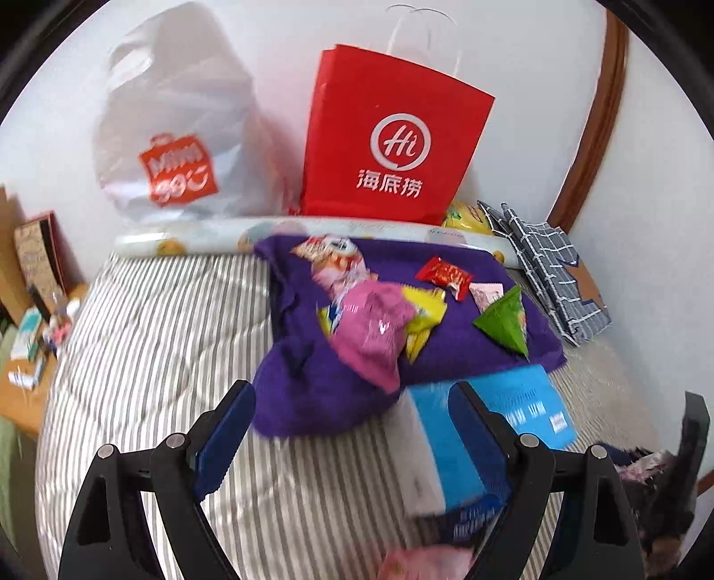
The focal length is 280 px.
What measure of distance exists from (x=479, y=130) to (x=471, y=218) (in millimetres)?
192

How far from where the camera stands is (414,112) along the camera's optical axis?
0.916ft

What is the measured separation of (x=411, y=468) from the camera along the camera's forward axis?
0.161 metres

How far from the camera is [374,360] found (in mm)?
206

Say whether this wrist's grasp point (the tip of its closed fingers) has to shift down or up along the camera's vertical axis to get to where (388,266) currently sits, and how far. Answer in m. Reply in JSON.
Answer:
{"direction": "up", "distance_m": 0.092}

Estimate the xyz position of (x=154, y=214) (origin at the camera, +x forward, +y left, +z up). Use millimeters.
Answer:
(263, 248, 120)

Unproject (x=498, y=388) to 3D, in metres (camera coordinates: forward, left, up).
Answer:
(0.181, -0.111, -0.060)

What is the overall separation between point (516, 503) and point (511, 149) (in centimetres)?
65.6

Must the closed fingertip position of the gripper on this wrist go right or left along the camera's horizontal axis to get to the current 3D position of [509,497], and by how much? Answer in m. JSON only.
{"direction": "right", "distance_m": 0.043}

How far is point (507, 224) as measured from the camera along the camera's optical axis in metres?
0.463

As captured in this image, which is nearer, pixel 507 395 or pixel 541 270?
pixel 507 395

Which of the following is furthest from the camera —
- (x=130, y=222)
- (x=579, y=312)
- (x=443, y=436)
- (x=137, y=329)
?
(x=579, y=312)

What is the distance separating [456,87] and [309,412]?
1.314 ft

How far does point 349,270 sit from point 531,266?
0.357 meters

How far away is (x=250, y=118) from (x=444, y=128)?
24.8cm

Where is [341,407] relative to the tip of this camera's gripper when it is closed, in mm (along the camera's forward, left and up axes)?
(46, 7, -31)

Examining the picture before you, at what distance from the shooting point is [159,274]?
0.267 metres

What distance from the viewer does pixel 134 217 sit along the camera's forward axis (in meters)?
0.254

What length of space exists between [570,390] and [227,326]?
0.426 meters

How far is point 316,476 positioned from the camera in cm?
16.9

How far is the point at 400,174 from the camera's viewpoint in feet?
1.140

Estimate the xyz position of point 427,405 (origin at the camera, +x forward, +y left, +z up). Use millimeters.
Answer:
(165, -49, -61)

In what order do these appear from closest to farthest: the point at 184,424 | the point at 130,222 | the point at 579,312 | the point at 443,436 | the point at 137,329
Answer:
the point at 443,436, the point at 184,424, the point at 137,329, the point at 130,222, the point at 579,312

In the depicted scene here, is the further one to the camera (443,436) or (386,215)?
(386,215)

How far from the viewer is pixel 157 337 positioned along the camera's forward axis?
21.4cm

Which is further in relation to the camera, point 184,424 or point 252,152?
point 252,152

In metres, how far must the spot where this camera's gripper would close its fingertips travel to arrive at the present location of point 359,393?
0.061
